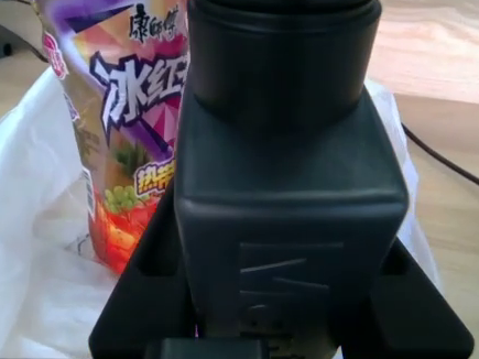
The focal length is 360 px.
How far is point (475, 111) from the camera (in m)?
0.419
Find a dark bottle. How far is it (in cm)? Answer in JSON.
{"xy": [293, 198], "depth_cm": 5.6}
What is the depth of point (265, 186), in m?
0.057
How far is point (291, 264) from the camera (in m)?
0.064
